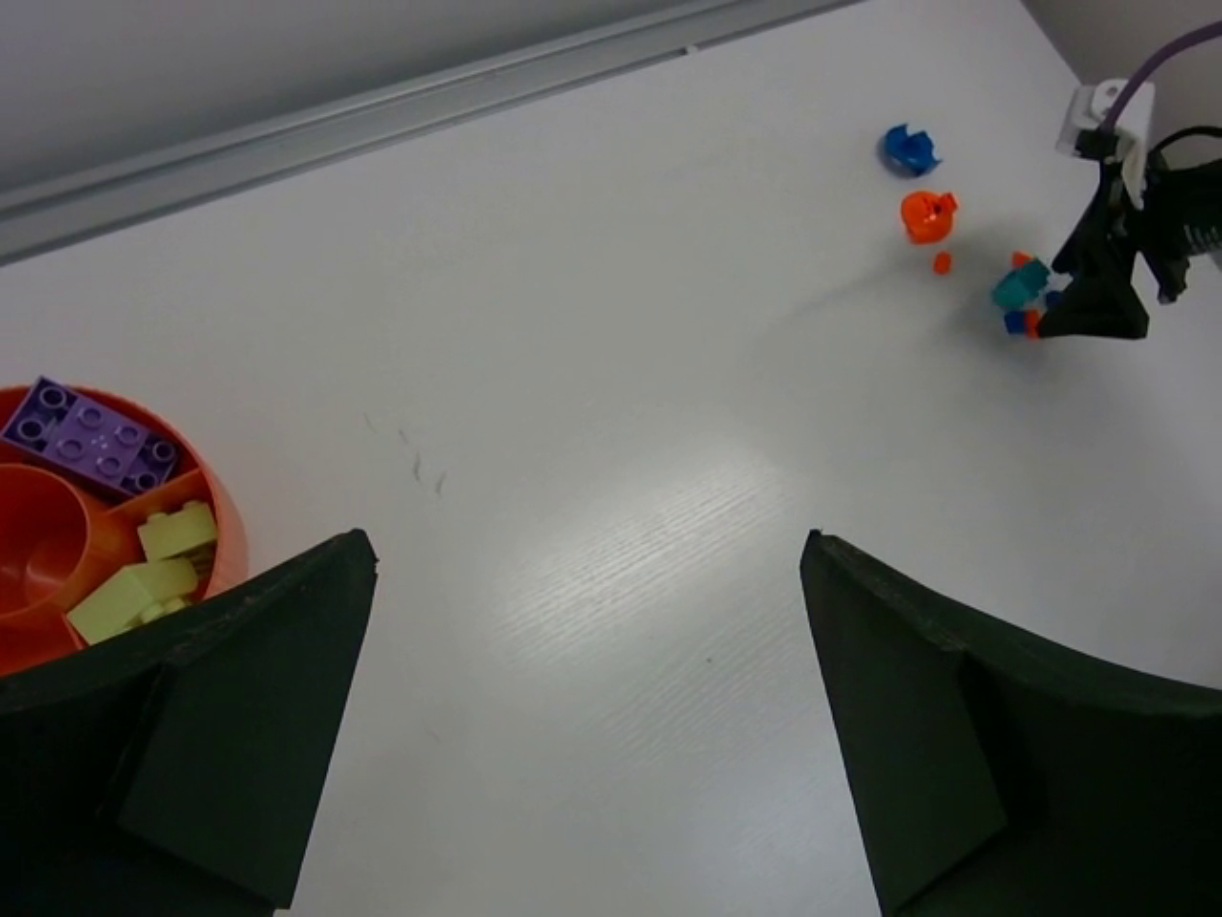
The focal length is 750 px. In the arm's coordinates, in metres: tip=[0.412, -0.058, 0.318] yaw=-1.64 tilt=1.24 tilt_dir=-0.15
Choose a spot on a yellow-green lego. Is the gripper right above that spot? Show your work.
Yellow-green lego: pixel (149, 591)
Spot straight below the gripper: (487, 674)
Error right in the image ≈ -0.149 m
Error up in the image ≈ 0.023 m
Image right, in the arm's axes = (cos(yaw), sin(yaw)) = (cos(-1.64), sin(-1.64)) = (-0.069, -0.998)
Image up, in the arm's axes = (-sin(yaw), cos(yaw)) = (0.998, -0.069)
Move = error right × image right + error up × image up = -0.149 × (-0.069, -0.998) + 0.023 × (0.998, -0.069) = (0.033, 0.147) m
Goal = tip + move = (0.412, -0.058) + (0.033, 0.147) = (0.445, 0.089) m
Length of the move = √(0.033² + 0.147²) = 0.151 m
Lined up (within 0.02 m)? 0.151 ≥ 0.02, so no
